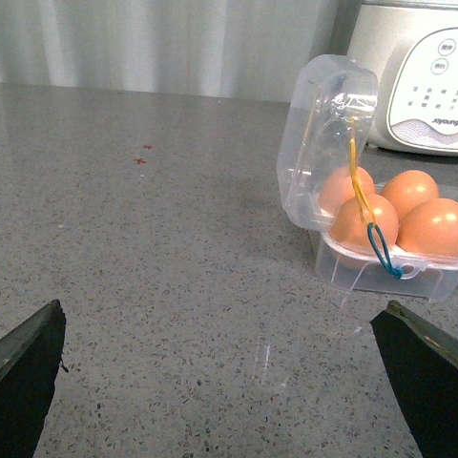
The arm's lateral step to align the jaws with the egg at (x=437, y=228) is 14.5 centimetres to the right.
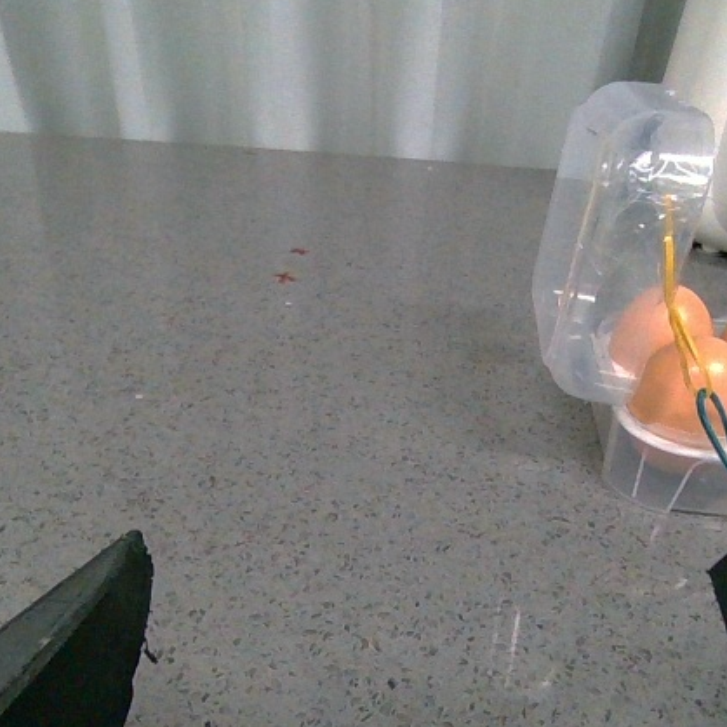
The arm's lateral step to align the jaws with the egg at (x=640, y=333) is 9.7 centimetres to the right.
